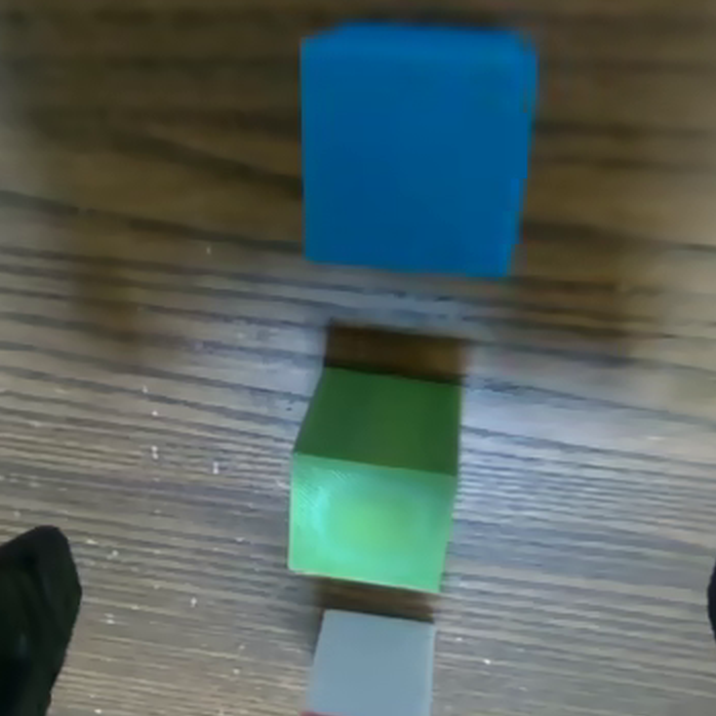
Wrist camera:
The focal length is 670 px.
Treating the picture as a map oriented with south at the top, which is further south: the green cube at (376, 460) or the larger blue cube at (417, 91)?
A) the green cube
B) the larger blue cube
B) the larger blue cube
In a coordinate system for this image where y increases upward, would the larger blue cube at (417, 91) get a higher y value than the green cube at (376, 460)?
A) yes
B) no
A) yes
